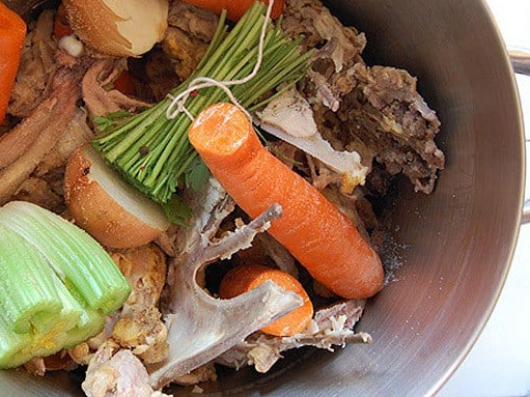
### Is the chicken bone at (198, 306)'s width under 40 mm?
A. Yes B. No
B

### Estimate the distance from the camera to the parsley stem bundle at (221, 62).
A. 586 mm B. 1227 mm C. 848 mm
A

